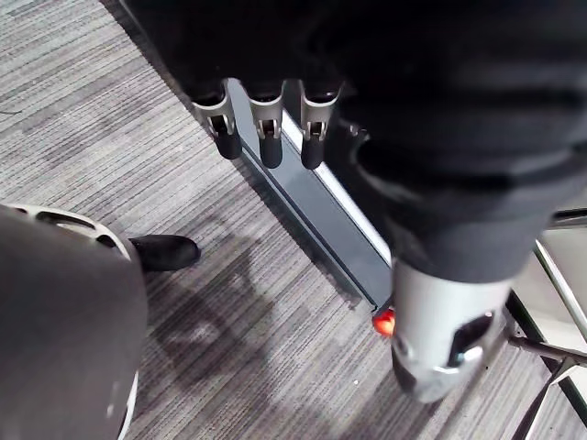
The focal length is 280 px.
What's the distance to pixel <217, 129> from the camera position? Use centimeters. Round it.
15 centimeters

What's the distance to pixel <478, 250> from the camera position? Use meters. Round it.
0.07 meters

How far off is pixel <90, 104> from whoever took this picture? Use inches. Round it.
21 inches

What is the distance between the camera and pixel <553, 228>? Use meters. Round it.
0.53 meters

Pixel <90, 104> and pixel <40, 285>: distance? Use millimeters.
525 millimeters

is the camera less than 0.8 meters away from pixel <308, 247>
yes

